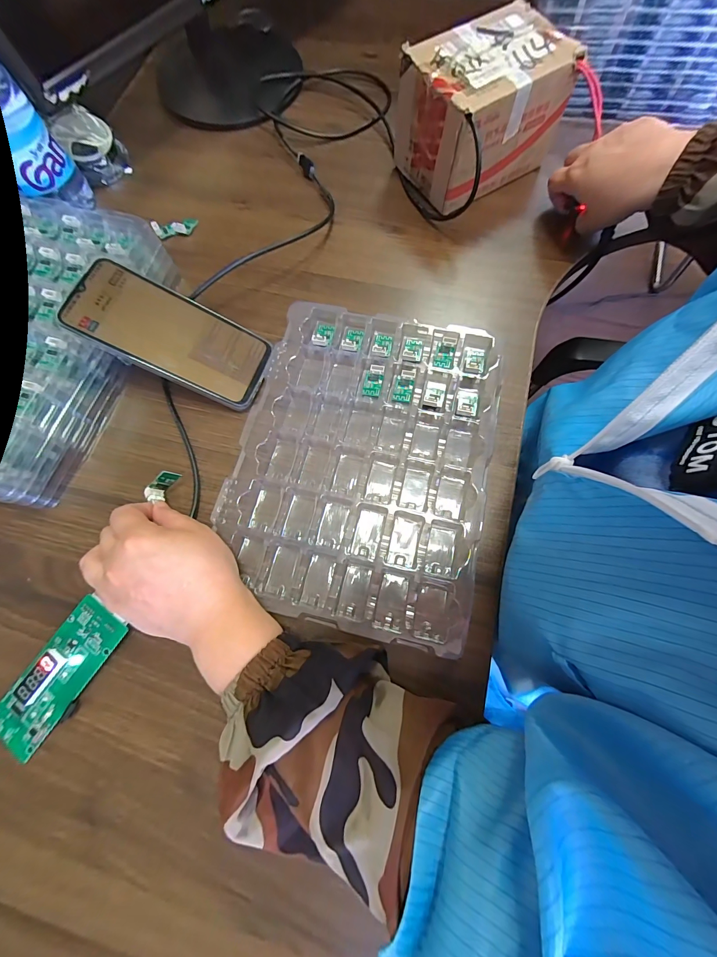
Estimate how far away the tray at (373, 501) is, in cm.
29.5
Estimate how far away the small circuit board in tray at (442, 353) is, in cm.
32.9
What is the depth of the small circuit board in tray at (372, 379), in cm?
32.1
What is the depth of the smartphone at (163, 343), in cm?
30.6
